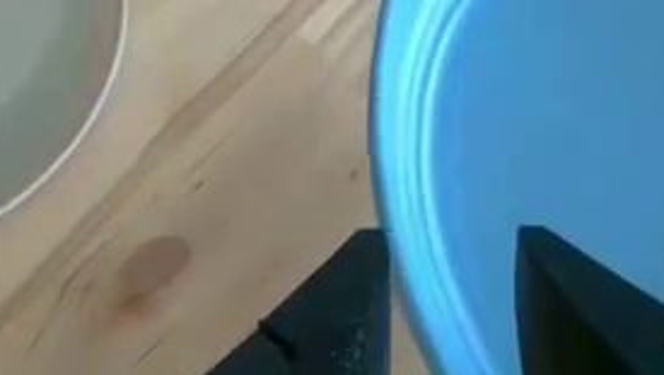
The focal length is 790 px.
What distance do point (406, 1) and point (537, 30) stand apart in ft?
0.14

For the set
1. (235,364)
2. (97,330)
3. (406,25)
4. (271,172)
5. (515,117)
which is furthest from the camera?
(271,172)

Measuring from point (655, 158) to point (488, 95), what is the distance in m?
0.05

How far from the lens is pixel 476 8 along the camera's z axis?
0.17 metres

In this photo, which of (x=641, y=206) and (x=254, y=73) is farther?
(x=254, y=73)

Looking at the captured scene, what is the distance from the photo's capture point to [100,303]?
28.8 cm

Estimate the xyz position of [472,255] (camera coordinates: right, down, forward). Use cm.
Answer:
(2.9, 1.4, 15.9)

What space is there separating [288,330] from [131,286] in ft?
0.75

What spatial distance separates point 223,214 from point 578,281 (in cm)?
23.0

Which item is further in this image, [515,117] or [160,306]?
[160,306]

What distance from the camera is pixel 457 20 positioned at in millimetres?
164

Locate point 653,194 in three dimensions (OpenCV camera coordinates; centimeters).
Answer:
(7.7, 0.2, 18.4)

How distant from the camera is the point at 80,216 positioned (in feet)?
0.95

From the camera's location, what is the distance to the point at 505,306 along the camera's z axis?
0.515 ft

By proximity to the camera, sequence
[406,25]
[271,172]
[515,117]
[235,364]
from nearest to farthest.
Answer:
[235,364] < [406,25] < [515,117] < [271,172]

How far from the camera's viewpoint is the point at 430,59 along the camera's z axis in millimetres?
159

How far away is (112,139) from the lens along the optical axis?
0.30 m

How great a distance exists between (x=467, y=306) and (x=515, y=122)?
0.154ft

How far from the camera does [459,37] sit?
16.6 cm

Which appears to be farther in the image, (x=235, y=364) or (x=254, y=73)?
(x=254, y=73)

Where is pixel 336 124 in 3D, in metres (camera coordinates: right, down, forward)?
(0.003, -0.026, 0.323)

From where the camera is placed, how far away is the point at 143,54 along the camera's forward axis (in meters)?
0.30

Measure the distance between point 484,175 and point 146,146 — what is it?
0.17 metres
